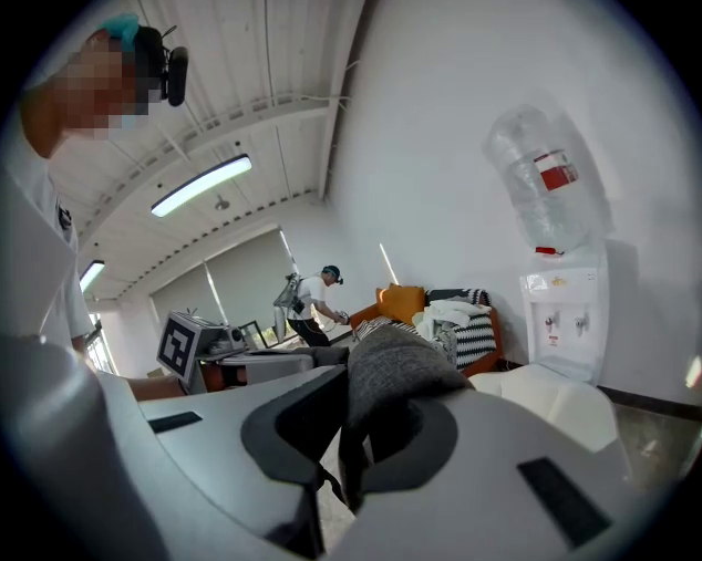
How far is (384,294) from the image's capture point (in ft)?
6.384

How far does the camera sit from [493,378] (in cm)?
47.6

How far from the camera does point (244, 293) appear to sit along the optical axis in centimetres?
281.6

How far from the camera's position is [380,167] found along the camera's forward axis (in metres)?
1.352

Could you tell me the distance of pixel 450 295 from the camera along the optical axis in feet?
3.678

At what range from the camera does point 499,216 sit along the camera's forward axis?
627 mm

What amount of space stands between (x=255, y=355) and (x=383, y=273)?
82.61 inches

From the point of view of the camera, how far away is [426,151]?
33.37 inches

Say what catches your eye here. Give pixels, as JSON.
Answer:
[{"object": "seat", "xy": [549, 396]}]

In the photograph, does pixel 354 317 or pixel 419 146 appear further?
pixel 354 317

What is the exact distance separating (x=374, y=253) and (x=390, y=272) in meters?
0.360

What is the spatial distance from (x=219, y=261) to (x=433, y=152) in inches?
143.77

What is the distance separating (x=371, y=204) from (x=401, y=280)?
92.6 centimetres

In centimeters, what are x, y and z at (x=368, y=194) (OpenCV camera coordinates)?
(19.0, -96.9, 174.4)

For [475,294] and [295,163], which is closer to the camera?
[475,294]

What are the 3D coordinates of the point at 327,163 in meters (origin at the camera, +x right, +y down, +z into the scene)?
(-0.347, -1.696, 2.118)

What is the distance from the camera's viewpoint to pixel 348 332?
3.042m
